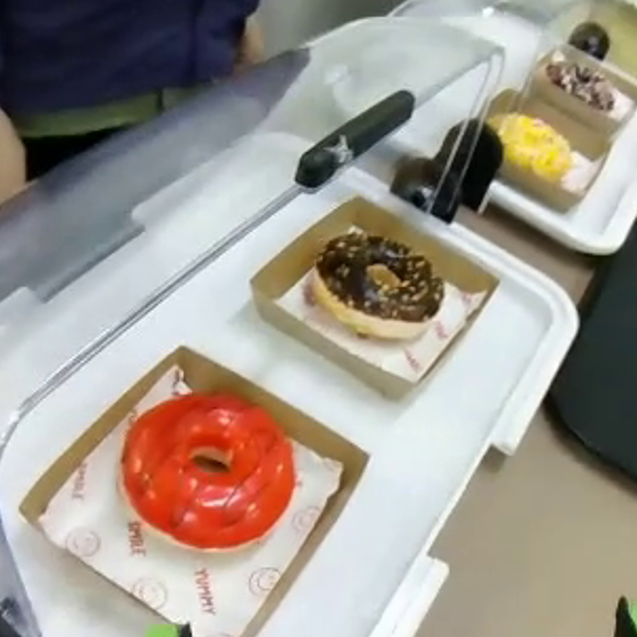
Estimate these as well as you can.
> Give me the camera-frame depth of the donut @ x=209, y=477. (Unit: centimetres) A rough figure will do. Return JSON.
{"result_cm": 38}
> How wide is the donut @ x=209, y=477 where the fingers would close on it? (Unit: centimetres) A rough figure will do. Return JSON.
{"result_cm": 9}
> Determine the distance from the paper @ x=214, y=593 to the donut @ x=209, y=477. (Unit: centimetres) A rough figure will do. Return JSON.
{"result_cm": 6}
